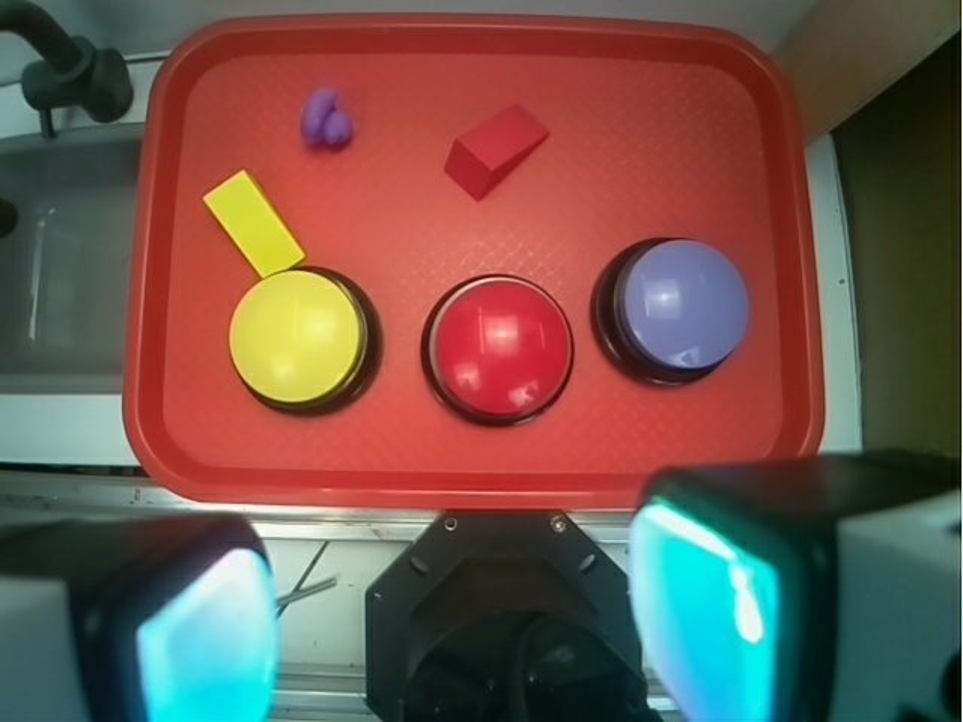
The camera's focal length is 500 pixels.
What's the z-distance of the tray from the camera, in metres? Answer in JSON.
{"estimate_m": 0.299}
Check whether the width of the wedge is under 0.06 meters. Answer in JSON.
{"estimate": true}
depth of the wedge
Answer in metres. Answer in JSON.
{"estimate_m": 0.287}
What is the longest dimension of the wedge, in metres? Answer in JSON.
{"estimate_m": 0.062}
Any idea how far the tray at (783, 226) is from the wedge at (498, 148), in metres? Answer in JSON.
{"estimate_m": 0.185}
